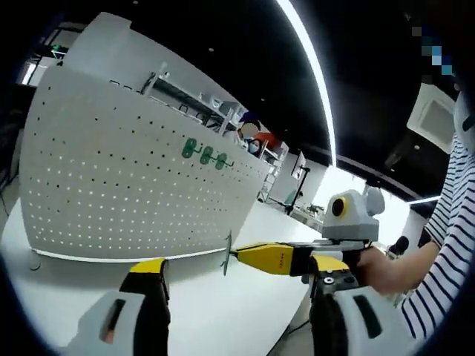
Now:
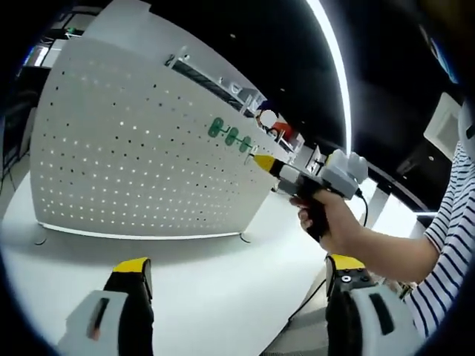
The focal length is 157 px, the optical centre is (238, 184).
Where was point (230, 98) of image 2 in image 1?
[211, 112]
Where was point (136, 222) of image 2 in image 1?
[122, 245]
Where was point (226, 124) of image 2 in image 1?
[199, 144]
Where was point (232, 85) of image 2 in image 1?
[213, 100]
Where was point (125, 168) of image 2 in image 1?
[106, 195]
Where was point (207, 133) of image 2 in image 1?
[181, 155]
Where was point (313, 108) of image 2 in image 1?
[295, 115]
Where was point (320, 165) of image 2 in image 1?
[306, 170]
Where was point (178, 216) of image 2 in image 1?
[162, 237]
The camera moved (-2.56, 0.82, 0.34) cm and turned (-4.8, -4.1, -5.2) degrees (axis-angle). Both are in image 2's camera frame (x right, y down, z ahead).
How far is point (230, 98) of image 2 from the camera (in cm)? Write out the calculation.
Same point in image 1: (211, 112)
Lens distortion: too large to triangulate
Depth by eye ≈ 260.3 cm
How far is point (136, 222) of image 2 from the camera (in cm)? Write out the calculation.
Same point in image 1: (122, 245)
Lens distortion: too large to triangulate
Depth by eye ≈ 29.5 cm
